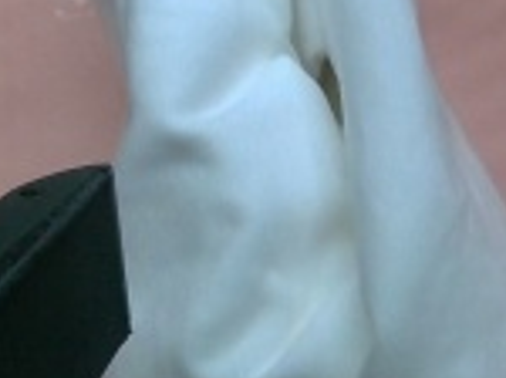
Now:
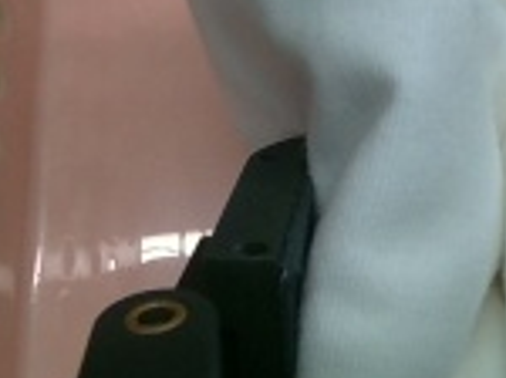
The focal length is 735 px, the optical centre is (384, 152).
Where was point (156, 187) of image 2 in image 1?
[56, 104]
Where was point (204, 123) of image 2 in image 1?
[88, 58]
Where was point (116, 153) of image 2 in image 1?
[23, 87]
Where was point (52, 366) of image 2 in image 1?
out of view
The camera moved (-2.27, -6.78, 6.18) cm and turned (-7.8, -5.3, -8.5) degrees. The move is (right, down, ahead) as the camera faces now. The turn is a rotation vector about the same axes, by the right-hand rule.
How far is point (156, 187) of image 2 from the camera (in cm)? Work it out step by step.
In image 1: (56, 104)
Lens distortion: small
With the camera's turn undone = (56, 104) rotated by (7.8, 5.3, 8.5) degrees = (146, -37)
Shift in y = -37 - 187 = -224 px
Pixels from centre = -37 - 152 = -189 px
Depth = (focal length × move down - pixels from centre × move ahead) / shift = (735 × (-6.78) - (-189) × 6.18) / (-224) = (-4983.3 - (-1168.02)) / (-224) = -3815.28 / (-224) = 17.0 cm
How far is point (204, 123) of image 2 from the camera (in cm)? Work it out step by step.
In image 1: (88, 58)
Lens distortion: small
With the camera's turn undone = (88, 58) rotated by (7.8, 5.3, 8.5) degrees = (181, -79)
Shift in y = -79 - 123 = -202 px
Pixels from centre = -79 - 152 = -231 px
Depth = (focal length × move down - pixels from centre × move ahead) / shift = (735 × (-6.78) - (-231) × 6.18) / (-202) = (-4983.3 - (-1427.58)) / (-202) = -3555.72 / (-202) = 17.6 cm
